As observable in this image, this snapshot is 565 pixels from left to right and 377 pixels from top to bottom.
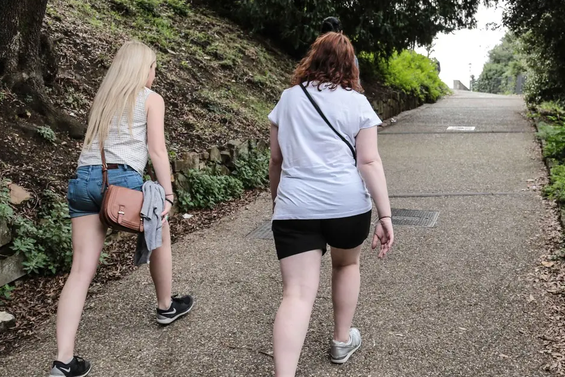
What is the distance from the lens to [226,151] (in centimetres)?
759

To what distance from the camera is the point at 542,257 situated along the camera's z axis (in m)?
4.90

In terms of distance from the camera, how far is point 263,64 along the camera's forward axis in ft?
36.8

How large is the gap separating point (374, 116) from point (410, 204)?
4.31m

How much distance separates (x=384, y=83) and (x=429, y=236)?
10.4m

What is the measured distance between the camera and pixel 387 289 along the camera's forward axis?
4530 mm

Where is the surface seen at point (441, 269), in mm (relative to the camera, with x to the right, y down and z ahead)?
(1395, 712, 4860)

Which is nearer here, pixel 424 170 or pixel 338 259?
pixel 338 259

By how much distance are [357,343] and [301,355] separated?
36 cm

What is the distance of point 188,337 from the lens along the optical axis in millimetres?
3936

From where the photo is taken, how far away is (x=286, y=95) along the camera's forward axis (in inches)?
114

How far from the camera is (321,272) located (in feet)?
16.7

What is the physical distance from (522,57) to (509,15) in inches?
169

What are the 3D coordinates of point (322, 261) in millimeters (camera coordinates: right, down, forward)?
(374, 676, 5255)

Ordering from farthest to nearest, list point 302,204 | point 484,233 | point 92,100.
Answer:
point 92,100 → point 484,233 → point 302,204

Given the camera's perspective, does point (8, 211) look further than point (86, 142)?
Yes

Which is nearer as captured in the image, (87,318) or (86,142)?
(86,142)

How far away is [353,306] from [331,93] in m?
1.27

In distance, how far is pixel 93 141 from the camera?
3373mm

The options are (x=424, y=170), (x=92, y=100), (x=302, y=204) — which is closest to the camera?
(x=302, y=204)

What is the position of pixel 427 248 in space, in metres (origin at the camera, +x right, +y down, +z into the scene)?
(1.40, 0.58, 5.39)

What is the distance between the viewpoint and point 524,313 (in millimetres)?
3938

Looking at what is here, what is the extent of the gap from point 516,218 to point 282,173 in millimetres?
4061
